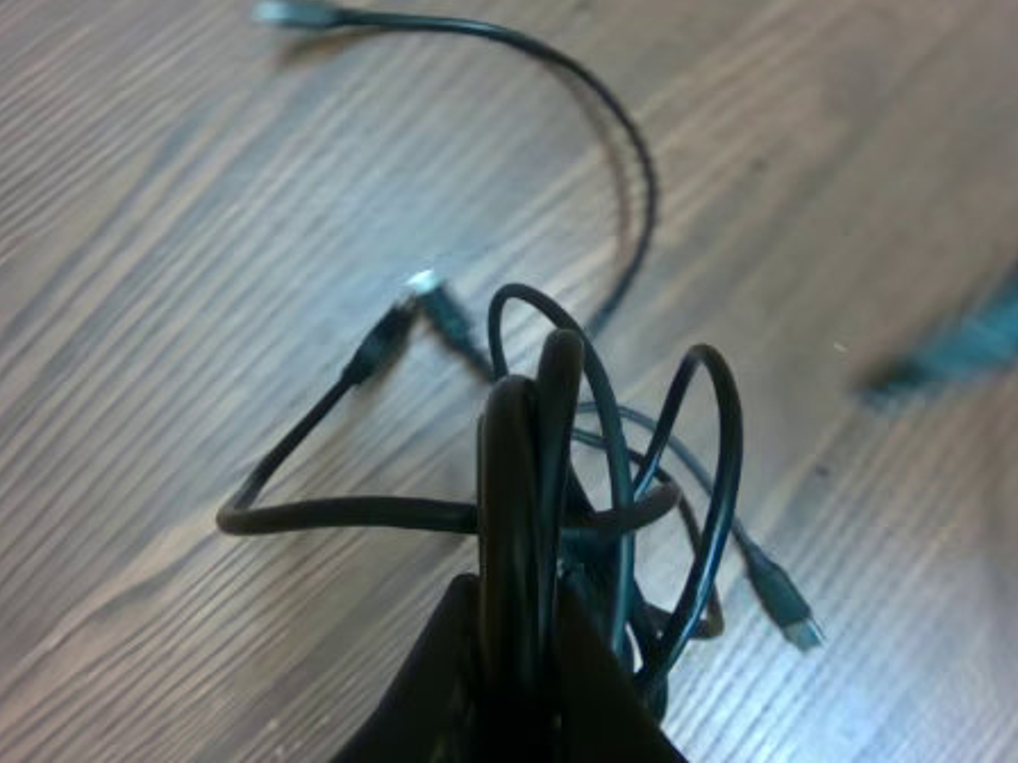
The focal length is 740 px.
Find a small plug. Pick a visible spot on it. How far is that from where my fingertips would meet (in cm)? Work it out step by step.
Where the fingertips would meet: pixel (519, 616), depth ≈ 9.5 cm
Small plug: pixel (775, 589), depth ≈ 32.0 cm
Ahead = object depth - fingertip depth = 32.0 - 9.5 = 22.5 cm
Right of the fingertips ≈ 10.9 cm
Down from the fingertips ≈ 6.8 cm
Distance = √(ahead² + right² + down²) = √(22.5² + 10.9² + 6.8²) = 25.9 cm
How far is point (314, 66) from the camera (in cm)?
31.0
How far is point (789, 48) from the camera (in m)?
0.34
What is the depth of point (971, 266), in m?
0.35
